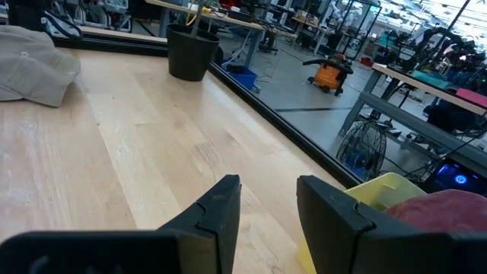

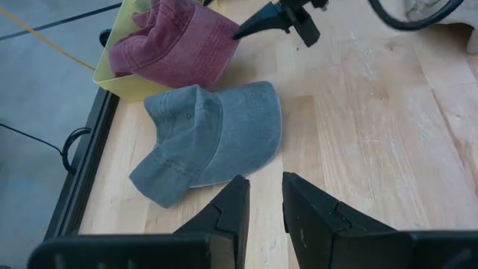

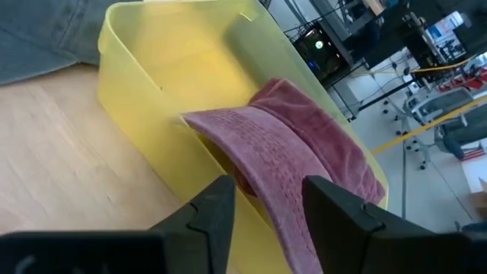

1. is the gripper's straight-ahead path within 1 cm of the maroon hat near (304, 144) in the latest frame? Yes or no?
no
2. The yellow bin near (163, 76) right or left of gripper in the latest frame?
left
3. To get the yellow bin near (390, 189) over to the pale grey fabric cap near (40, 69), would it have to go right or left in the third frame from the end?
left
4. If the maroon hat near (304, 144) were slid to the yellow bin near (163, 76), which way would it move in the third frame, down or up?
up
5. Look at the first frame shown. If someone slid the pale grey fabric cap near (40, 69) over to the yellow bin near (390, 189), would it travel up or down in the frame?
down
